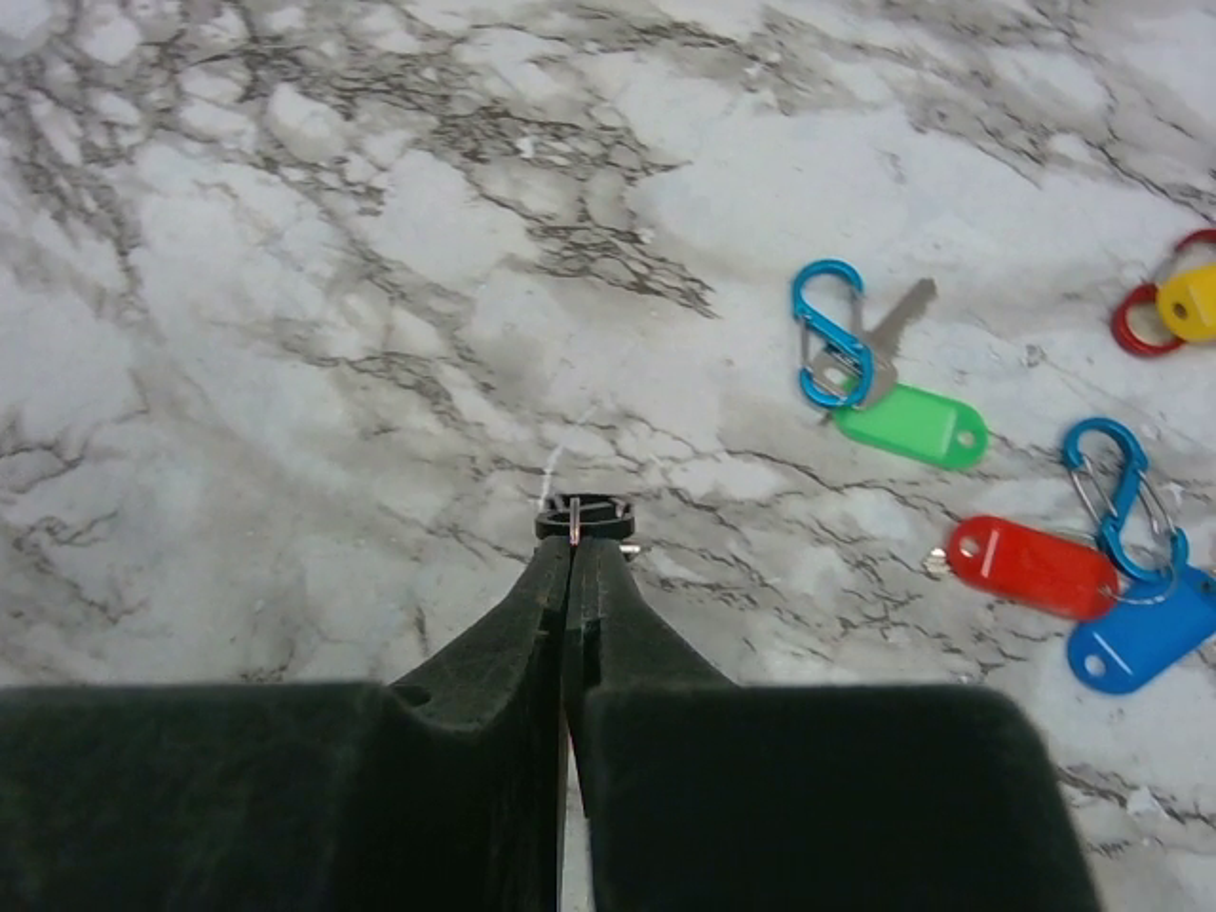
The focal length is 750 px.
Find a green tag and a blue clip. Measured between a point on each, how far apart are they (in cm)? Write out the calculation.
Green tag: at (922, 426), depth ≈ 23.2 cm
Blue clip: at (1133, 485), depth ≈ 22.1 cm
Gap in the image plane ≈ 6.2 cm
Depth gap = 23.2 - 22.1 = 1.1 cm
Total distance = √(gap in the image plane² + depth gap²) = √(6.2² + 1.1²) = 6.3 cm
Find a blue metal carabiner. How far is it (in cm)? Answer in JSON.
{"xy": [850, 350], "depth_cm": 23.3}
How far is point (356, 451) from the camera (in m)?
0.24
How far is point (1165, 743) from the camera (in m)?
0.21
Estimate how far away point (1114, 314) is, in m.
0.24
